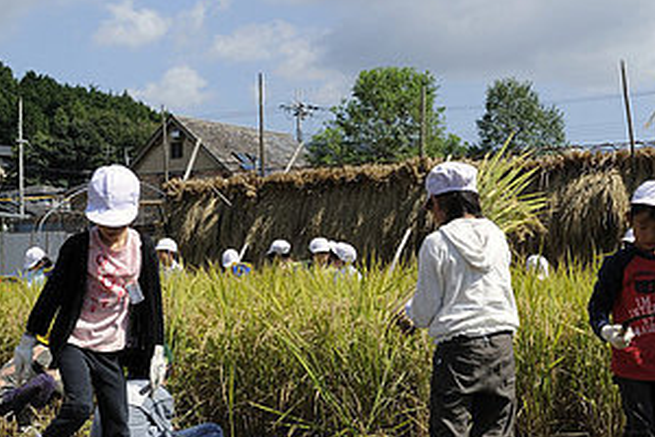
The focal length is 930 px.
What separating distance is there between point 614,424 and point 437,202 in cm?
150

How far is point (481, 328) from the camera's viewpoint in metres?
3.85

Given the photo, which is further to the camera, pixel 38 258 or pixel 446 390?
pixel 38 258

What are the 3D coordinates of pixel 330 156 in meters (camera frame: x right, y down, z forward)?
(0.19, -3.74, 56.84)

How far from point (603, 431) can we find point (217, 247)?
1333cm

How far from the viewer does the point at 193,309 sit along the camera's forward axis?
19.6ft

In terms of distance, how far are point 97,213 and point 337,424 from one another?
5.85ft

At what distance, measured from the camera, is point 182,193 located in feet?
59.5

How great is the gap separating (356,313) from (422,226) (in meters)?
9.27

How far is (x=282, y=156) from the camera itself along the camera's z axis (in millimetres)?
49982

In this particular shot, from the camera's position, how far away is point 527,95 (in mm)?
74159

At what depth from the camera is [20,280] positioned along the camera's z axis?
354 inches

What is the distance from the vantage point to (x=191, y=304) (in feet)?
19.8

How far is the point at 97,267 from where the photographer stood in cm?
397

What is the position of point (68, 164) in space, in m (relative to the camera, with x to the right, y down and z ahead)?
(-22.20, -4.55, 80.02)

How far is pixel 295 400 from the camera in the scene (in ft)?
16.6

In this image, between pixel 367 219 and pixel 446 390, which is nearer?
pixel 446 390

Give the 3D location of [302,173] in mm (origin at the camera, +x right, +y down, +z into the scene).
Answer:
(-433, -761, 16079)

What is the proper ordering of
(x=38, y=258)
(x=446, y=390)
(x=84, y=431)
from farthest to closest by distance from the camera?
(x=38, y=258), (x=84, y=431), (x=446, y=390)

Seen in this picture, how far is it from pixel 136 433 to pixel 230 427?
923 mm

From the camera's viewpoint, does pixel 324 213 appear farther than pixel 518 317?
Yes

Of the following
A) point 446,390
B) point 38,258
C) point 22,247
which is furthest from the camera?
point 22,247

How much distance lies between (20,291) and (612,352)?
19.5 ft
